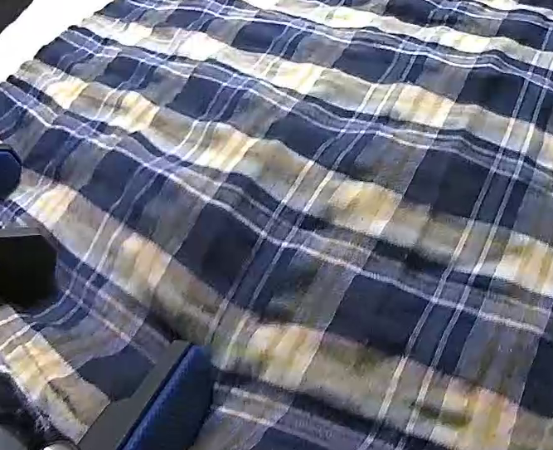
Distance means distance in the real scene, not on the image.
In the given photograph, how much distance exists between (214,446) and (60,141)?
12.2cm

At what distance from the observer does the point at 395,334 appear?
11.0cm

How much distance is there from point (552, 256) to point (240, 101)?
0.109 metres

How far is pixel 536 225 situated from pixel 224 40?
140 millimetres

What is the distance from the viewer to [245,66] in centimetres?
18.2

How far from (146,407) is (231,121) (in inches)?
3.86

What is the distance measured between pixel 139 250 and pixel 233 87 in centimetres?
7.1

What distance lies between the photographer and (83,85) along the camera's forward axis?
0.195 meters

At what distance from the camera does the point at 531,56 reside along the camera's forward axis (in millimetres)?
160

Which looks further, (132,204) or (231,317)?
(132,204)

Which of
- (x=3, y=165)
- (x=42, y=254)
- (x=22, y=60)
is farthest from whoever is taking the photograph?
(x=22, y=60)

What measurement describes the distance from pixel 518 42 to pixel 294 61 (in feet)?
0.278

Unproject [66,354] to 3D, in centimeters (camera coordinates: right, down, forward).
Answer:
(-5.4, 3.2, 11.7)

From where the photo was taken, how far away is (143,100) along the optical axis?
179 millimetres

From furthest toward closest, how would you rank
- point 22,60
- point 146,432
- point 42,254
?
point 22,60 > point 42,254 > point 146,432

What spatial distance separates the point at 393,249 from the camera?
12.3 centimetres

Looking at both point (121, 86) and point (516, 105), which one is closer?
point (516, 105)

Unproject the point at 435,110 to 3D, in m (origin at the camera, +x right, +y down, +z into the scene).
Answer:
(0.049, -0.036, 0.150)

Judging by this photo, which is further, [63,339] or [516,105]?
[516,105]

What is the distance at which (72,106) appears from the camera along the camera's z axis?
0.187 metres

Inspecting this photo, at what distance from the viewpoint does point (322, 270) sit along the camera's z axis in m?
0.123

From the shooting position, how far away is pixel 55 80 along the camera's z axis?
0.202 meters

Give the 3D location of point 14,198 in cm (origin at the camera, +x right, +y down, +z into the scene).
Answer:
(-9.3, -0.8, 16.1)
